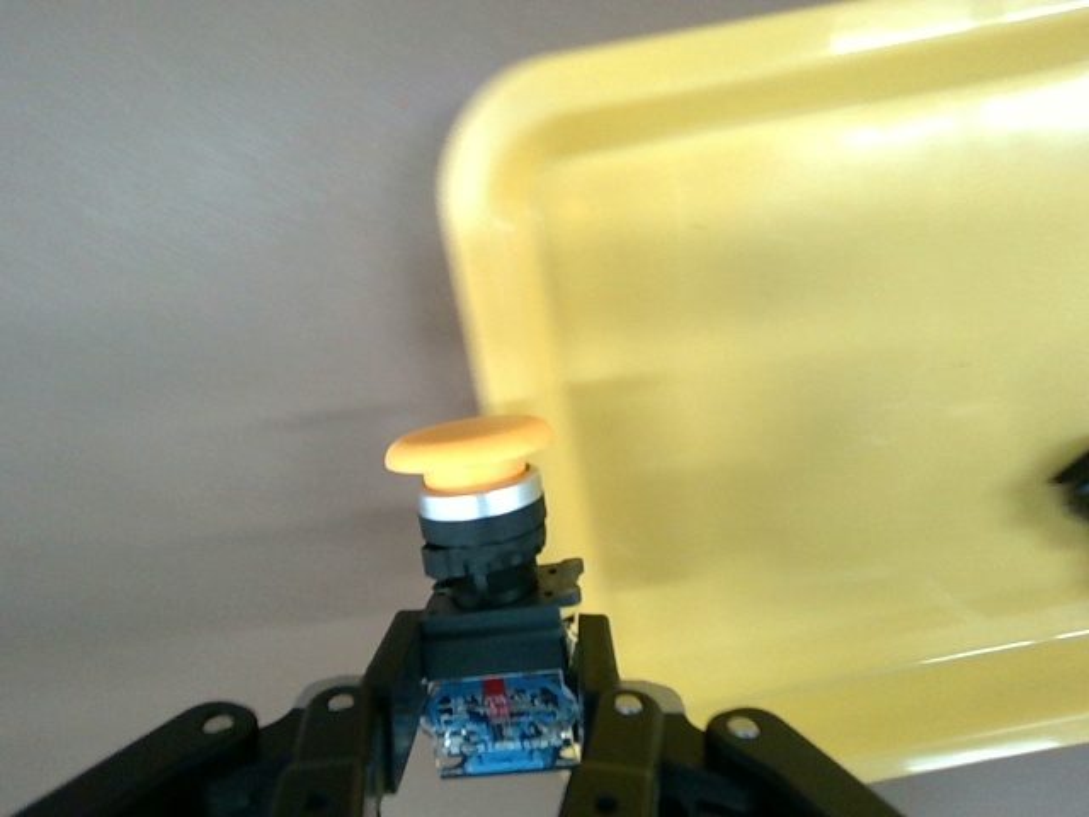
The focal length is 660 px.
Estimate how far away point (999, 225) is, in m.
0.221
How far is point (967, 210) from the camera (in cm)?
21.9
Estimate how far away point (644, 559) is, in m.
0.250
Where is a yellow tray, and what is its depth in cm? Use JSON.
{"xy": [773, 256], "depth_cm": 22.1}
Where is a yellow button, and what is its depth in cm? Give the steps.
Position in the image: (473, 455)
Opposite edges: (385, 461), (539, 450)
Size in the image = √((539 − 385)² + (461 − 450)²) = 154 px
Actual size ≈ 3.5 cm
Depth = focal length × actual size / size in the image = 660 × 3.5 / 154 = 15.0 cm
